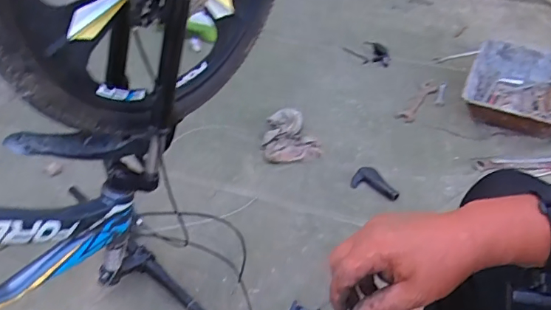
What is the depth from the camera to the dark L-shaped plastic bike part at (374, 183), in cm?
120.6
